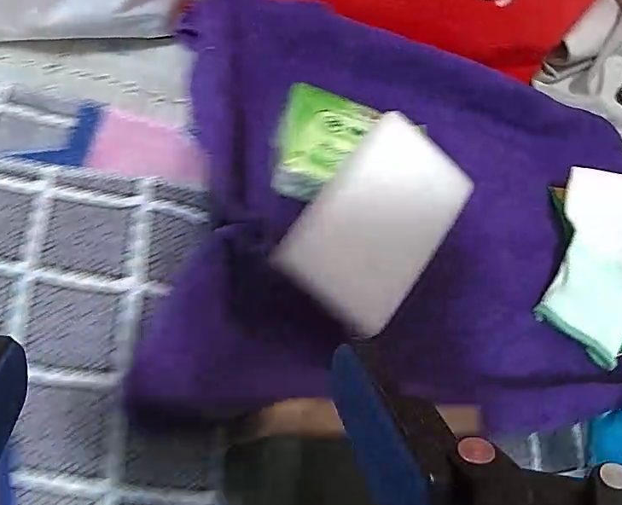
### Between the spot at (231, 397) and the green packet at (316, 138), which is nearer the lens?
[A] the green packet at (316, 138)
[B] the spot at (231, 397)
B

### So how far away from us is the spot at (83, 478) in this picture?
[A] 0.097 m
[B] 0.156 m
B

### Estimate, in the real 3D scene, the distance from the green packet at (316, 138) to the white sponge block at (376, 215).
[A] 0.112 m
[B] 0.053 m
B

